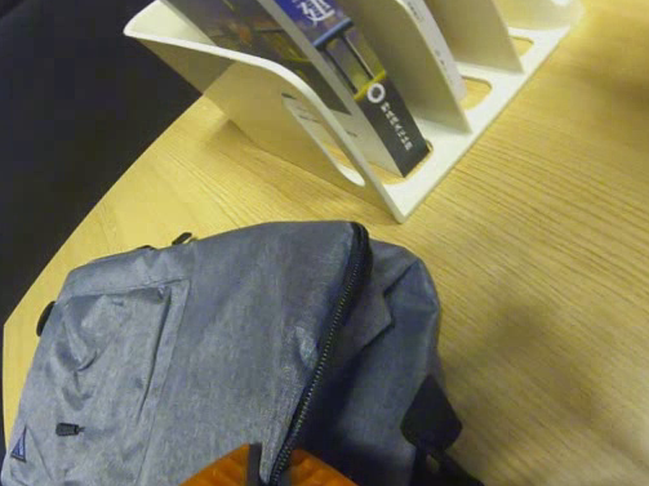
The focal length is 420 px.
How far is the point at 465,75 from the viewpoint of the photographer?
0.298m

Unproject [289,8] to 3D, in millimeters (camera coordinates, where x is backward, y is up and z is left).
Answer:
(-174, 133, 11)

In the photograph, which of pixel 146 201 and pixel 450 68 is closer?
pixel 450 68

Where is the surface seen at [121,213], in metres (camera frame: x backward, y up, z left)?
(-0.506, 0.051, 0.269)

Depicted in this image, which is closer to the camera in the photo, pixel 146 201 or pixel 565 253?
pixel 565 253

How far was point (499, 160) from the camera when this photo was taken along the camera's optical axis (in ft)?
0.799

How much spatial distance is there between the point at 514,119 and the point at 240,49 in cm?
20.1

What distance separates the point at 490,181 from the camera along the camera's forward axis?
23.9 cm

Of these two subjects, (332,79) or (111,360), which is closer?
(332,79)

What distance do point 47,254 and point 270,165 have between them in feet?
1.409

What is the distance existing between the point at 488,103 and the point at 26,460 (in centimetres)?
49.8

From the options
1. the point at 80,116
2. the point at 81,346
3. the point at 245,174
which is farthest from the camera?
the point at 80,116

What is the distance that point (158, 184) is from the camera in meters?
0.496

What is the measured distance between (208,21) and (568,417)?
34.7 centimetres

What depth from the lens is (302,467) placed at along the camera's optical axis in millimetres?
112

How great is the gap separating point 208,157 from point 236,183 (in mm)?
93

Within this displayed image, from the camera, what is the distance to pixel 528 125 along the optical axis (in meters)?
0.246

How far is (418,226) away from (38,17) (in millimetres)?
531

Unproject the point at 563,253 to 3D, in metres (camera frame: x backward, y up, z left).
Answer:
(-0.192, -0.003, -0.126)

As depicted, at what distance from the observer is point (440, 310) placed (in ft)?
0.627

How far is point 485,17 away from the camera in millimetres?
239

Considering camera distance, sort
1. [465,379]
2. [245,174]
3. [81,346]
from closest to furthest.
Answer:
[465,379]
[81,346]
[245,174]

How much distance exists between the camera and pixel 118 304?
31.1 cm
